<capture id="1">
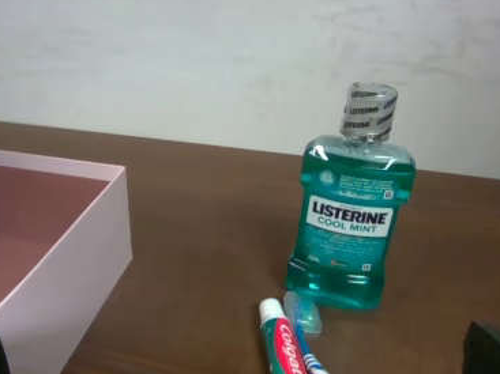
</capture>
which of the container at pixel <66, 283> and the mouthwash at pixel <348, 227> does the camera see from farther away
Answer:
The mouthwash
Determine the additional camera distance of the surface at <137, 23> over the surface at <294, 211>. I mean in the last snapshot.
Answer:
9 cm
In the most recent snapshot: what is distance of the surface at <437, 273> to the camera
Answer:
41 cm
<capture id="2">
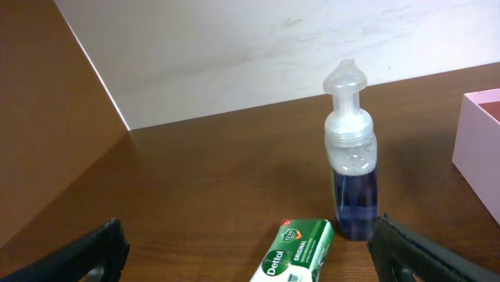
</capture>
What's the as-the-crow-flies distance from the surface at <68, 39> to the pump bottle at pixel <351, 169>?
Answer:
72 cm
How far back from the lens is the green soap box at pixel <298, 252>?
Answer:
23 cm
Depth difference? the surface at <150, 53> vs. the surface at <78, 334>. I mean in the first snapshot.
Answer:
29 cm
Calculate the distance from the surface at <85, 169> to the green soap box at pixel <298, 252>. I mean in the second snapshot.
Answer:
58 cm
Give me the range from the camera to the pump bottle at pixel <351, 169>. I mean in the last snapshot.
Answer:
22 cm
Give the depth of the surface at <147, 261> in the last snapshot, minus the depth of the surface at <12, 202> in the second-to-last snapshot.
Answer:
-6 cm
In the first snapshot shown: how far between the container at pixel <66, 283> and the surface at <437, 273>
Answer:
32 cm
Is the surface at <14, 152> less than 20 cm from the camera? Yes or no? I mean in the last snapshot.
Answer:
No
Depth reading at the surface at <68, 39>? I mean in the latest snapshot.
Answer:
61 cm
